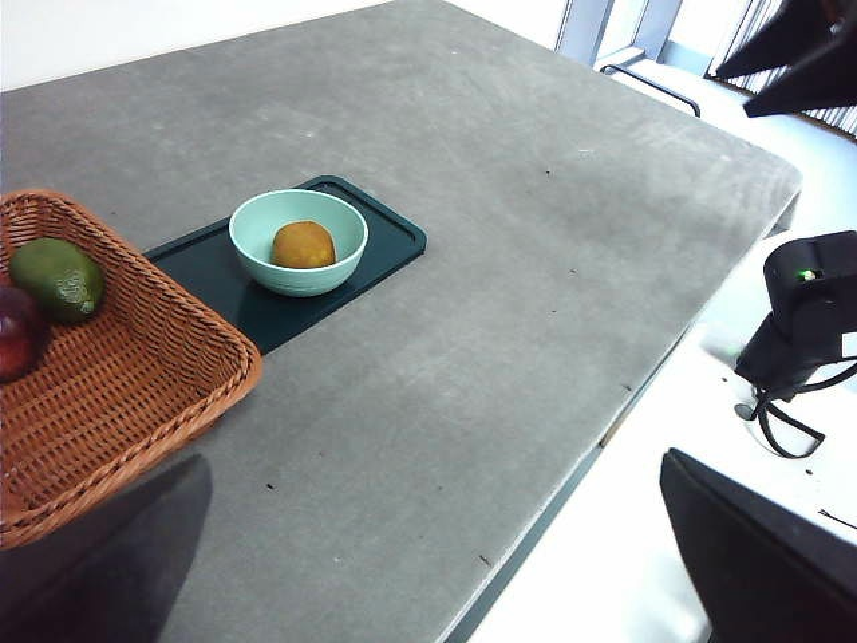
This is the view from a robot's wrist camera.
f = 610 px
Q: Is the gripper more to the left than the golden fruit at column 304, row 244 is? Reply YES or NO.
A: NO
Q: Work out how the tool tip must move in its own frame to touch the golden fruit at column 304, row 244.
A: left: 12.1 cm, down: 5.4 cm, forward: 42.8 cm
